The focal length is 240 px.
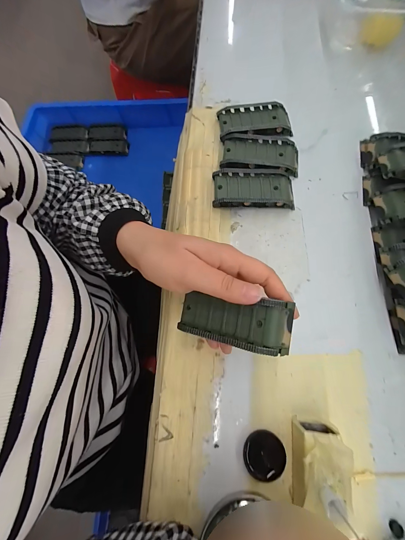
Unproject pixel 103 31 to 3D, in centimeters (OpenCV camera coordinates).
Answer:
(-26.1, -63.6, 58.7)

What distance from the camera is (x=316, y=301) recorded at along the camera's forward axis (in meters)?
0.25

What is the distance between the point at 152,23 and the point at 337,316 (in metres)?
0.79

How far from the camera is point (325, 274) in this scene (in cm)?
26.1

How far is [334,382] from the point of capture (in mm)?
234

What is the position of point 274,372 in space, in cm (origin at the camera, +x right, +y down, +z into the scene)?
(7.1, 9.8, 23.9)

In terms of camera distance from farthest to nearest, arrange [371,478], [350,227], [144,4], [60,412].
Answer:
[144,4]
[350,227]
[371,478]
[60,412]

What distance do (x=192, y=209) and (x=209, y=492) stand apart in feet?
0.88

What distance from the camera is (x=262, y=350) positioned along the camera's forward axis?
18.9 centimetres

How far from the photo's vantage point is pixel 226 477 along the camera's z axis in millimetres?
223

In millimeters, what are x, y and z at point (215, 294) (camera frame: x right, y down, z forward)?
(10, 17, 185)

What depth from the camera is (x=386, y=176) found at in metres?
0.25

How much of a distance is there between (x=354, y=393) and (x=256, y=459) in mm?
109

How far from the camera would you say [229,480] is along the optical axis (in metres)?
0.22

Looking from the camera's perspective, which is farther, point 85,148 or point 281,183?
point 85,148

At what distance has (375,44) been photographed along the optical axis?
328 millimetres

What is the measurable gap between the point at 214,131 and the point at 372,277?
0.871 feet

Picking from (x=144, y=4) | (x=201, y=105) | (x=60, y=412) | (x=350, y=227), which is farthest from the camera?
(x=144, y=4)

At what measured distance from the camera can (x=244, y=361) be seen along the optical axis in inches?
9.59

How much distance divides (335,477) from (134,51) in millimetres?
901

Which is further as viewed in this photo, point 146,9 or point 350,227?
point 146,9

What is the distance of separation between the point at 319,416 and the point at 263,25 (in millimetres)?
660
